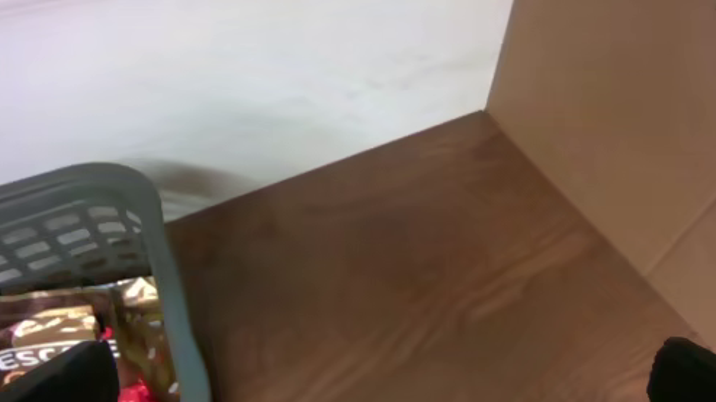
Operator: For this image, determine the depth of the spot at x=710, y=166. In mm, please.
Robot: 511 millimeters
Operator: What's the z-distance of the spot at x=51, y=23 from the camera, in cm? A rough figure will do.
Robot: 50 centimeters
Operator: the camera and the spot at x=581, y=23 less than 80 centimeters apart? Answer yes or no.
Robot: yes
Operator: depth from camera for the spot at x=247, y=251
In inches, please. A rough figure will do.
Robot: 28 inches
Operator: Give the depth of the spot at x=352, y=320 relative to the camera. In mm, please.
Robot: 640 millimeters
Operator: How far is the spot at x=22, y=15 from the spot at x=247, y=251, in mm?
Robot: 383 millimeters
